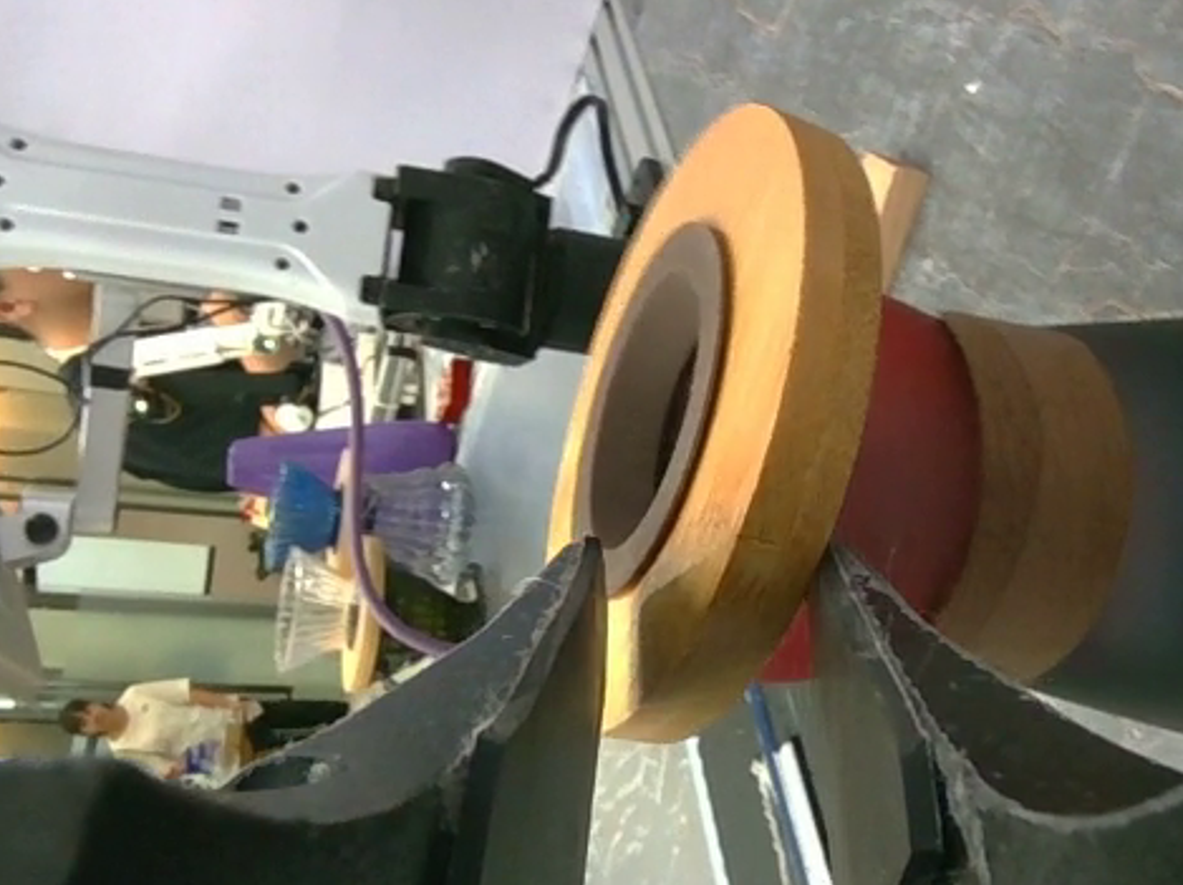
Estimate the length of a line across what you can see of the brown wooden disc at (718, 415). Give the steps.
Real span ~ 8.6 cm
Edge pixels: (632, 737), (799, 119)
Apparent span = sqrt((799 - 632)**2 + (737 - 119)**2) = 640 px
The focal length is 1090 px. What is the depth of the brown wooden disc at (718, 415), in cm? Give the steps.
Distance = focal length * real span / apparent span = 1090 * 8.6 / 640 = 14.6 cm
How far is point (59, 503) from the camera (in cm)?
80.5
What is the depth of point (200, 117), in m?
0.77
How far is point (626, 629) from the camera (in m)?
0.15
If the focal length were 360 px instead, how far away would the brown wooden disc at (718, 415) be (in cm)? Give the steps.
Distance = focal length * real span / apparent span = 360 * 8.6 / 640 = 4.8 cm
